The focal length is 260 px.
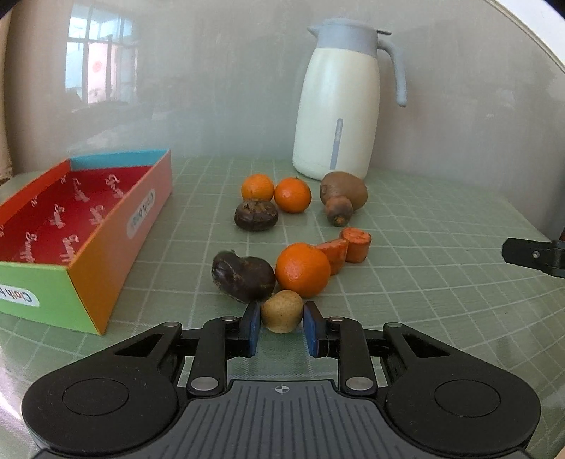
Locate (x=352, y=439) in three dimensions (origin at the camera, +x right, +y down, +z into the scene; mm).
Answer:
(14, 39, 41)

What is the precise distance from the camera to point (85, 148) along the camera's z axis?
43.9 cm

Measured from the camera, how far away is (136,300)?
17.0 cm

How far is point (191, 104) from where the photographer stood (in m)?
0.43

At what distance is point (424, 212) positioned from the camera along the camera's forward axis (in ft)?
1.14

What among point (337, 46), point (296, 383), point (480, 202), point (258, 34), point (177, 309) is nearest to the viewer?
point (296, 383)

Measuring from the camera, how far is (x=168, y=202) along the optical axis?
0.30 m

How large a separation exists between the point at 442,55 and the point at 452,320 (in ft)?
1.80

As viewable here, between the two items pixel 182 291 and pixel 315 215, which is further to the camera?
pixel 315 215

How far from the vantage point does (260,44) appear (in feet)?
1.24

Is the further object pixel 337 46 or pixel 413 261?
pixel 337 46

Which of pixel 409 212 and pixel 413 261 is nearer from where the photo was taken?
pixel 413 261

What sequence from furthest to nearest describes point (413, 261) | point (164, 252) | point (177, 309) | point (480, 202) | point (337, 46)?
point (480, 202) > point (337, 46) > point (413, 261) > point (164, 252) > point (177, 309)

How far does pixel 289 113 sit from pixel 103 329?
1.493ft

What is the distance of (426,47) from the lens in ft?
1.22

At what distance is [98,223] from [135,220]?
9.1cm

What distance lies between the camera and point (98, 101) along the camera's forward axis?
391 mm

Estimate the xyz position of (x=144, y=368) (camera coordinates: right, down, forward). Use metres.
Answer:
(-0.039, 0.035, 0.062)

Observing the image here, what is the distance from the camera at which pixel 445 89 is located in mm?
422

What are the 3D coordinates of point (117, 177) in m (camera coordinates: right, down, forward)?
(-0.225, -0.091, 0.302)

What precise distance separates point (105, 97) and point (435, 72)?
694 millimetres

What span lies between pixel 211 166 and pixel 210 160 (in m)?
0.03

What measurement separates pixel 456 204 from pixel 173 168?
0.51 metres
